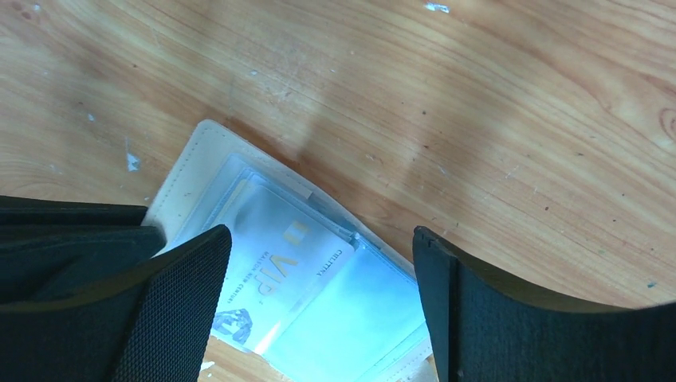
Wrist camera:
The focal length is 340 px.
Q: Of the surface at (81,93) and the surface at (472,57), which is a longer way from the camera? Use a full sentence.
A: As for the surface at (81,93) and the surface at (472,57), the farther away is the surface at (81,93).
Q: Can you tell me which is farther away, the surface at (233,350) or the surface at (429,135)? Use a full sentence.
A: Ranking the surface at (233,350) and the surface at (429,135) by depth, the farther comes out as the surface at (233,350).
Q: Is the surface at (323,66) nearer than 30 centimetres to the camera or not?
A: Yes.
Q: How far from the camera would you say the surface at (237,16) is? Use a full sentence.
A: Along the camera's viewing axis, the surface at (237,16) is 14.5 centimetres out.
